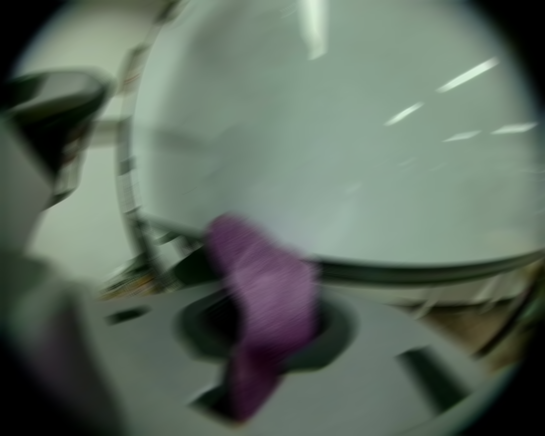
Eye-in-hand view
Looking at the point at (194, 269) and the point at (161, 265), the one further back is the point at (161, 265).
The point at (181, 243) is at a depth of 0.745 meters.
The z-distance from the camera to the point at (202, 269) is 0.648 meters.
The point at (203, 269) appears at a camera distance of 0.648 meters.
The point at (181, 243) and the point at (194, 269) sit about 0.217 meters from each other.
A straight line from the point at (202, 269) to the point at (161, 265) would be 0.559 meters long.
